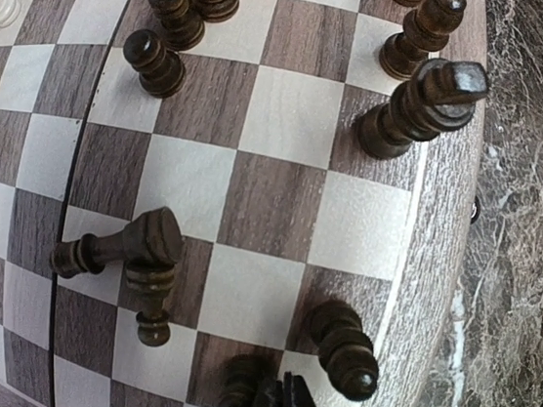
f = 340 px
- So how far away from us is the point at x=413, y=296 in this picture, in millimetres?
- 104 millimetres
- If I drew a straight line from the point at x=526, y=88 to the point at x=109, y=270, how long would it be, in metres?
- 0.204 metres
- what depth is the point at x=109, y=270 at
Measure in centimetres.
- 10.6 centimetres
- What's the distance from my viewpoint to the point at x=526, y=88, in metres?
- 0.129 metres
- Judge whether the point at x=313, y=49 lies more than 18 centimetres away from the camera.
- No
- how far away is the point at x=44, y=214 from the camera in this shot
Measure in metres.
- 0.107 metres
